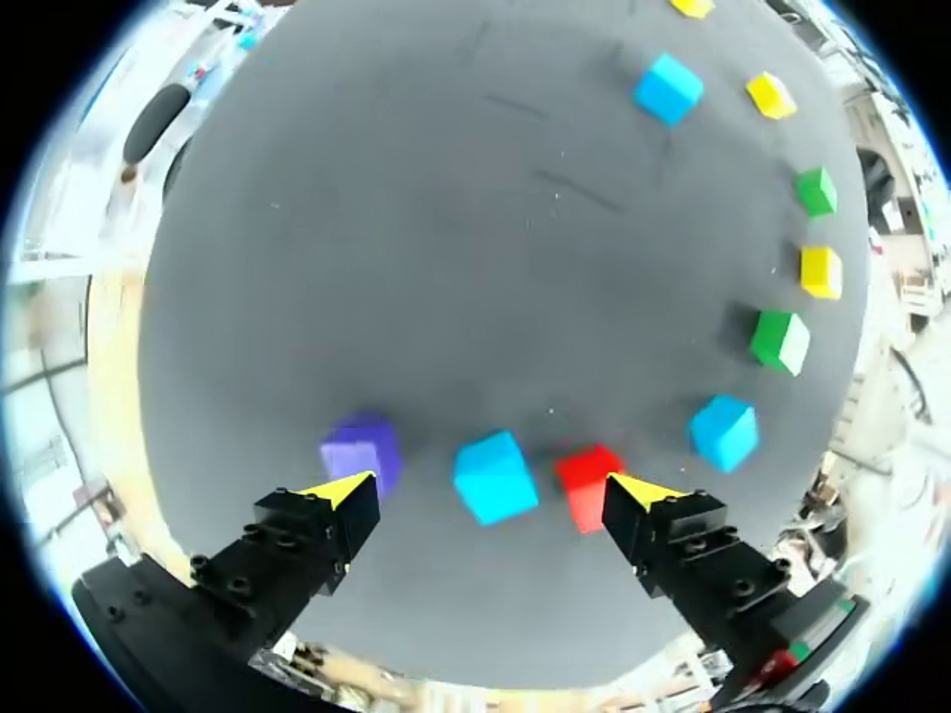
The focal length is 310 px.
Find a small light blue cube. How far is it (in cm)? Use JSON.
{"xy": [494, 483], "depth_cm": 13.0}
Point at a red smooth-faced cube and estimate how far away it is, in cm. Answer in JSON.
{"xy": [583, 471], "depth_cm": 14.7}
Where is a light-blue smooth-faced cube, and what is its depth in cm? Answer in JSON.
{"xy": [724, 431], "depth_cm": 13.2}
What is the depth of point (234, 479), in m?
0.16
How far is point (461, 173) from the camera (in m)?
0.13
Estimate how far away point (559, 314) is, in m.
0.15
